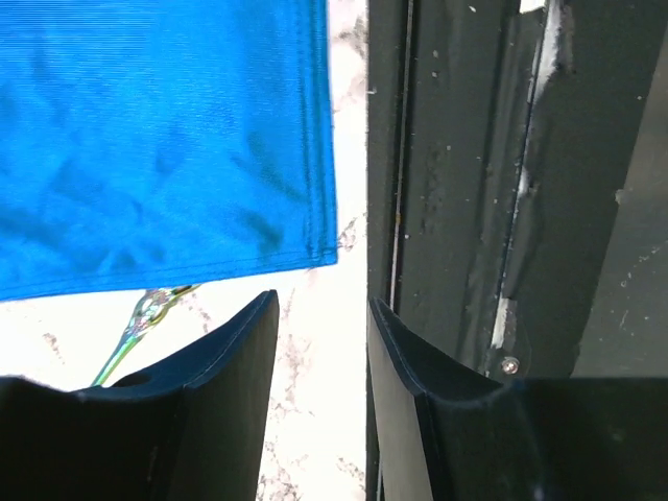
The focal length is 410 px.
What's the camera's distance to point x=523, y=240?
0.230 m

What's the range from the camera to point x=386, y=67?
0.188 m

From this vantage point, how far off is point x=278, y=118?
0.187 m

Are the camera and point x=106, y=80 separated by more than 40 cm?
No

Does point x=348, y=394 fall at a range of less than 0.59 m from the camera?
Yes

